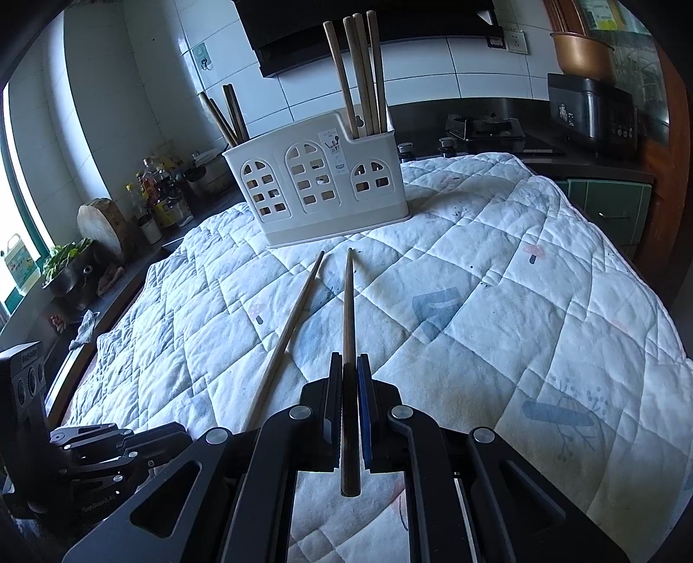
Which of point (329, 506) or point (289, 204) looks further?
point (289, 204)

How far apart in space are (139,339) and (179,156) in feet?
3.803

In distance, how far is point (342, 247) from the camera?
29.3cm

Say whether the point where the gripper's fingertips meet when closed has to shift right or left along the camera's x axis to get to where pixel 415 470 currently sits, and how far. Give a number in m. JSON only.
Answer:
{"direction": "right", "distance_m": 0.017}

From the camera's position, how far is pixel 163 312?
1.038 ft

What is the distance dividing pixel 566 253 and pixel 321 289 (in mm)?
241

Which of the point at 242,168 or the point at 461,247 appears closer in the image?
the point at 461,247

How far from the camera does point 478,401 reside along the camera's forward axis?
0.131 m

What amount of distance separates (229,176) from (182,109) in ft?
1.555

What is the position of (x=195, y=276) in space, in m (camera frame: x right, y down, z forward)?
(-0.229, -0.028, 0.361)

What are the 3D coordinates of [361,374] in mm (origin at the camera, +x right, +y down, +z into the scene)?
(6, 33, 107)

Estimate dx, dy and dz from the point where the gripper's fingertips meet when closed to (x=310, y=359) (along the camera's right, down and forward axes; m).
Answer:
(-0.026, 0.011, 0.061)

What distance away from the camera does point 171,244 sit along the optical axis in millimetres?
696

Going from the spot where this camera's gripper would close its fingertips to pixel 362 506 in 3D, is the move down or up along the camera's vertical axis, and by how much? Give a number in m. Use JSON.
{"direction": "down", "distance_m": 0.072}

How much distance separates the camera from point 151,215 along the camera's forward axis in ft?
2.453

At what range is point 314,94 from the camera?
0.809 meters

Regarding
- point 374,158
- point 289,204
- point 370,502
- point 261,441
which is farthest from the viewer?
point 289,204

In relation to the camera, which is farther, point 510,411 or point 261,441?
point 510,411

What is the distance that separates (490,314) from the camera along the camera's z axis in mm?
172

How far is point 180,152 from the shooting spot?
988mm

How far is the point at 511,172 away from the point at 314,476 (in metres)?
0.462

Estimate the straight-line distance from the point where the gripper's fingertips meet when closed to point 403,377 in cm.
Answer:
4.8

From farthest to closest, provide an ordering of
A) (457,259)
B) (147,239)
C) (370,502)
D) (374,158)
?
1. (147,239)
2. (374,158)
3. (457,259)
4. (370,502)

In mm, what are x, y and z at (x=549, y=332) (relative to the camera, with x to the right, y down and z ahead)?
(141, 26, 143)

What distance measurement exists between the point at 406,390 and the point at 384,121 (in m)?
0.244

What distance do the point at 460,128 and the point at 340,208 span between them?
610mm

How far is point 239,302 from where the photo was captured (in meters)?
0.272
